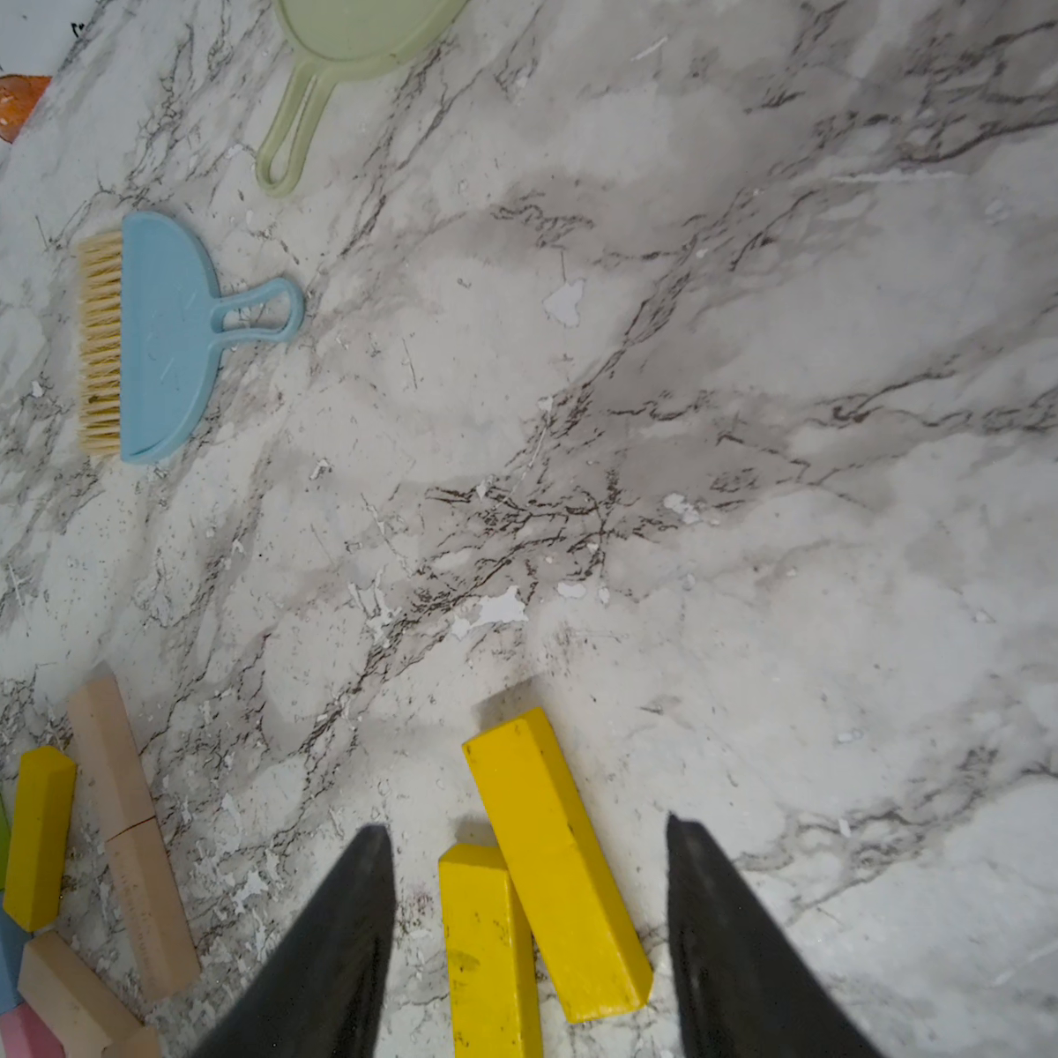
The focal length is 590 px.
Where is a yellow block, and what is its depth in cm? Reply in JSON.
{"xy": [559, 872], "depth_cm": 19.9}
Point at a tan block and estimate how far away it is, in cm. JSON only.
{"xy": [107, 751], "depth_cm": 30.7}
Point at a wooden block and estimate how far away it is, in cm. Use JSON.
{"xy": [48, 769], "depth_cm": 33.1}
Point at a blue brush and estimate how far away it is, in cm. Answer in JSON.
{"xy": [160, 336], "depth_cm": 30.2}
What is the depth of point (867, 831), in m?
0.174
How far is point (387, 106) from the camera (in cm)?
24.9
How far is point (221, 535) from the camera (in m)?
0.291
